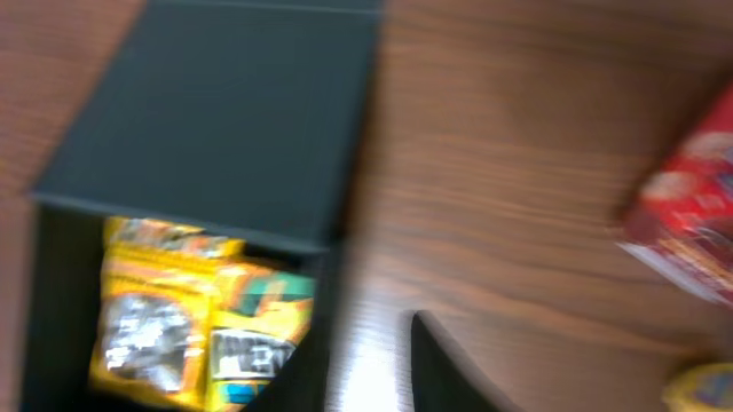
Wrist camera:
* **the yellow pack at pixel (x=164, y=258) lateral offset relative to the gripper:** 15 centimeters to the left
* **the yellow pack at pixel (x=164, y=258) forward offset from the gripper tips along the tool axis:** 16 centimeters
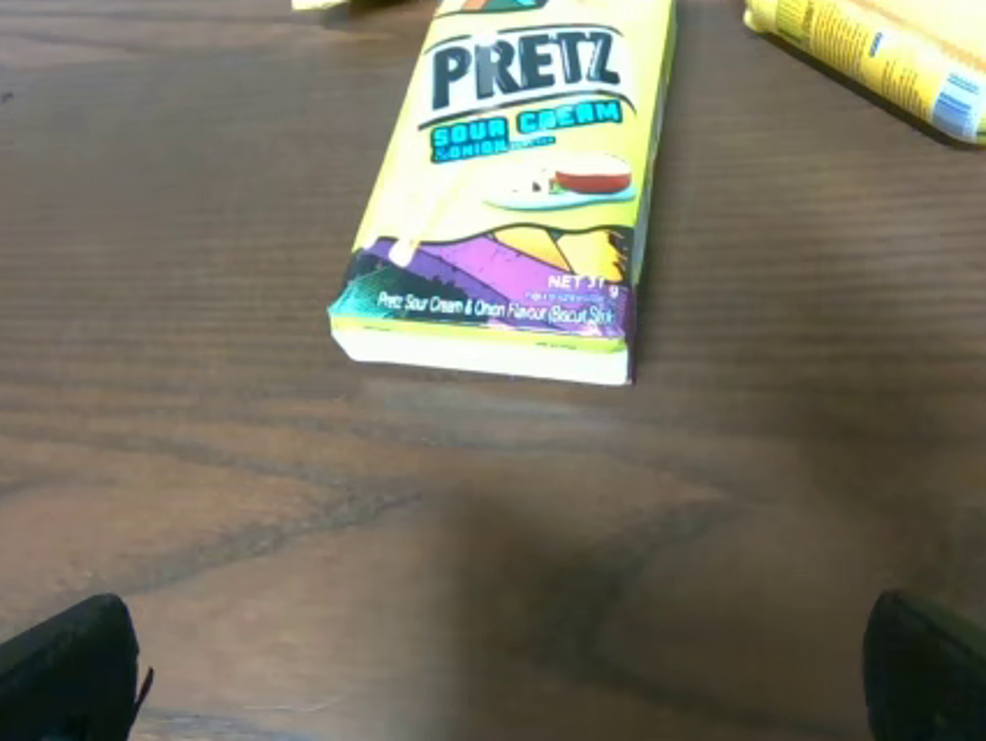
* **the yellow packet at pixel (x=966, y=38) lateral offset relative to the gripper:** 12 centimeters to the right
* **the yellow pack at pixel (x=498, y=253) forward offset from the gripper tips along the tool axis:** 11 centimeters
